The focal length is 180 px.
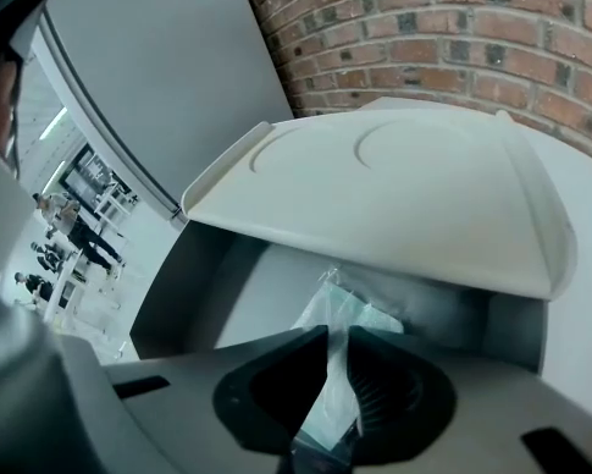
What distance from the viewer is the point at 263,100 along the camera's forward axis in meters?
0.52

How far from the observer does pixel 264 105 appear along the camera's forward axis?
0.53m

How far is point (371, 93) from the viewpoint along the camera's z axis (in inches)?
15.05

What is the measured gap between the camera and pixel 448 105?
24.5 cm

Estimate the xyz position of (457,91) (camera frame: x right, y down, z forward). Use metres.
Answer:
(0.294, -0.294, 0.216)

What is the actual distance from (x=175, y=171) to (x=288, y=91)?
0.50 meters

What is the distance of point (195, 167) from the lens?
1.661 feet

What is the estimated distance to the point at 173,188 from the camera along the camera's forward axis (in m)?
0.49

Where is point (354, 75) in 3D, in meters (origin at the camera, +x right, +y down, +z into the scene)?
(0.130, -0.425, 0.375)

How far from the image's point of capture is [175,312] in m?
0.16

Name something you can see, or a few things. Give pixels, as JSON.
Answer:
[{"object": "small package", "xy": [338, 313]}, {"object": "cream lid", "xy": [393, 193]}, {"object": "grey container", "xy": [204, 286]}]

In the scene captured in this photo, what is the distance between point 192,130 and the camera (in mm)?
453
